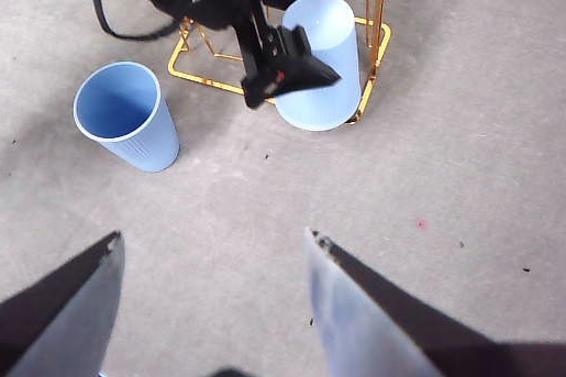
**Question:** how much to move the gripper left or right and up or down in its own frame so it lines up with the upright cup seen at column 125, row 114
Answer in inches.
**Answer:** 4.0 inches to the left, then 3.3 inches down

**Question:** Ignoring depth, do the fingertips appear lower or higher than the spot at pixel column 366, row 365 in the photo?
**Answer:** Higher

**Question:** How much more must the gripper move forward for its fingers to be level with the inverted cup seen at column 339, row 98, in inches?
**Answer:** 12.3 inches

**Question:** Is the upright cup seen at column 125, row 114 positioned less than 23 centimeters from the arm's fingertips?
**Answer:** No

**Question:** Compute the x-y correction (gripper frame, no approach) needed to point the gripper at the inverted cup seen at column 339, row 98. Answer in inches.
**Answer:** 3.9 inches to the right, then 1.7 inches down

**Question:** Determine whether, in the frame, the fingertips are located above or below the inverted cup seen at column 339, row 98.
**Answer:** Below

